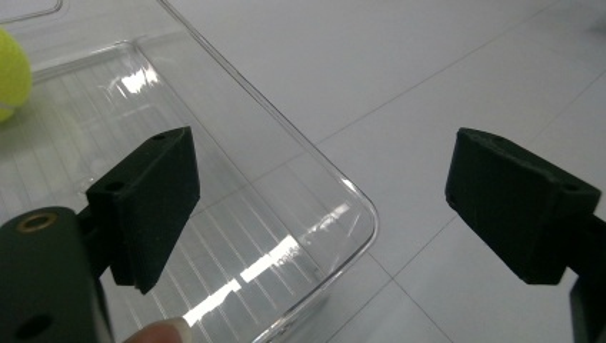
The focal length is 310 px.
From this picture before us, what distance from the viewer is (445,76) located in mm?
266

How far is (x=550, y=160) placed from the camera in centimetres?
22.0

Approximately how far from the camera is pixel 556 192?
0.209 ft

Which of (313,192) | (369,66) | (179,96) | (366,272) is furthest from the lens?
(369,66)

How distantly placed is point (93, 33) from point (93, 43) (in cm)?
1.5

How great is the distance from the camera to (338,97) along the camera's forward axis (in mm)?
233

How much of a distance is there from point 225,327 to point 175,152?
0.289ft

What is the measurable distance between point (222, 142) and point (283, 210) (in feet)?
0.203

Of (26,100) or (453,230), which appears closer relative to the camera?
(453,230)

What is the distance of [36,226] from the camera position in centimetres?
6.3

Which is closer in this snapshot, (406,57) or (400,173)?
(400,173)

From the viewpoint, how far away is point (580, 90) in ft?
0.901

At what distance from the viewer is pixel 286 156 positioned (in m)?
0.195

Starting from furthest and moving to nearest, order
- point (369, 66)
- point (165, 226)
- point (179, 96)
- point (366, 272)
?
point (369, 66)
point (179, 96)
point (366, 272)
point (165, 226)

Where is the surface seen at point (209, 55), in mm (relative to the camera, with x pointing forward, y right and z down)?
(248, -74, -93)

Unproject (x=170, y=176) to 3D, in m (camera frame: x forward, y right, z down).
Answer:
(0.082, -0.035, 0.001)

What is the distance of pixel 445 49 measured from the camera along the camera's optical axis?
0.291 metres

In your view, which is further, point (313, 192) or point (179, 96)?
point (179, 96)

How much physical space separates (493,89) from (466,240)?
6.18 inches

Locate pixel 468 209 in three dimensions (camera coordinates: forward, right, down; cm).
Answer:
(8.9, 4.8, 1.1)

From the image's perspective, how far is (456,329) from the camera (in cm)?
14.7

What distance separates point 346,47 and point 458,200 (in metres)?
0.218

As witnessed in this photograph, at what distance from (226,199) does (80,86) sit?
5.52 inches
